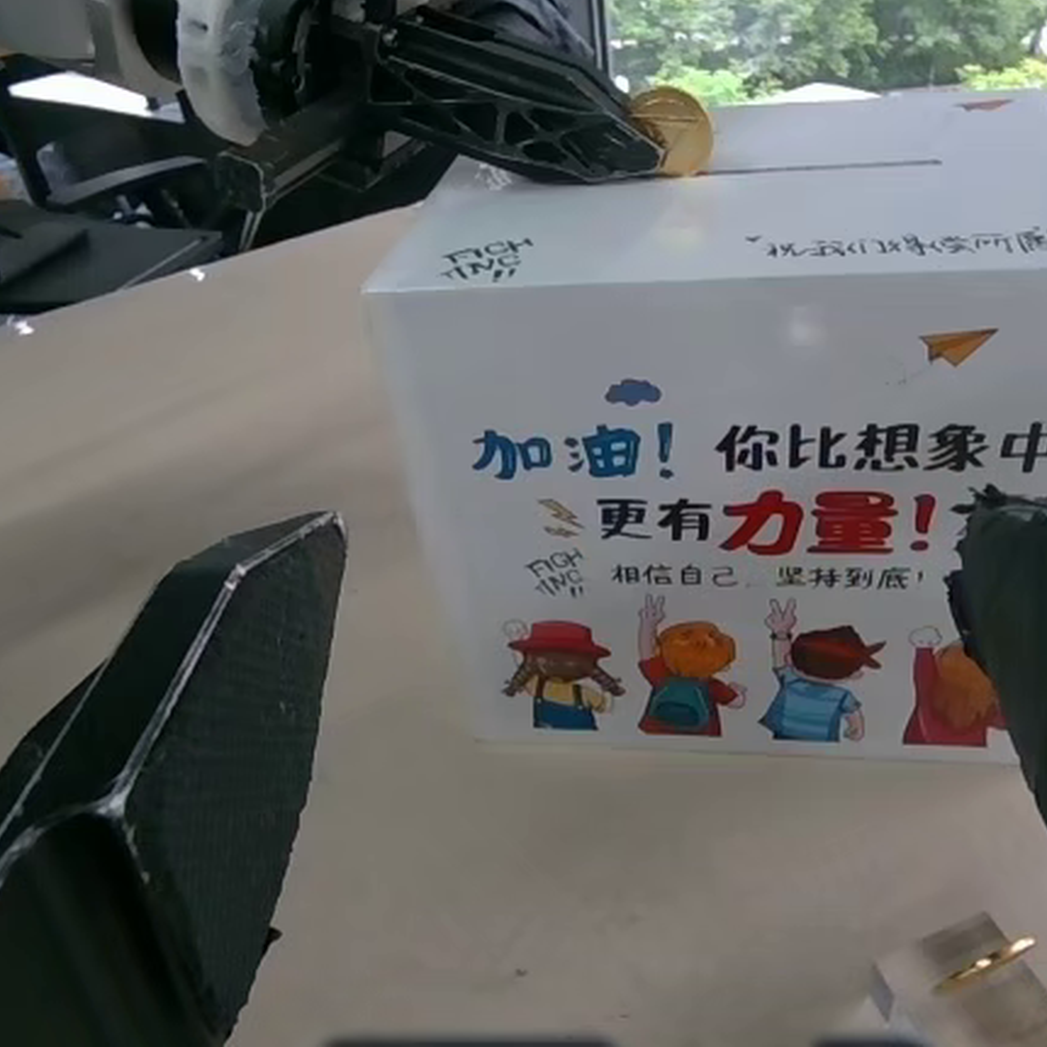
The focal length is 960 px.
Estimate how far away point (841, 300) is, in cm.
18.8
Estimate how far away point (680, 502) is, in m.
0.219
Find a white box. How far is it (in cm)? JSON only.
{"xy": [721, 395], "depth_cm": 20.3}
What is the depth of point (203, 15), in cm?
23.2
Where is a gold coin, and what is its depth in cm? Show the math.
Pixel: (665, 110)
Edge pixels: (657, 88), (697, 172)
Size in pixels = sqrt((697 - 657)^2 + (172 - 88)^2) = 93 px
Physical size: about 2.2 cm
Distance from the camera = focal length * physical size / size in pixels = 960 * 2.2 / 93 = 22.7 cm
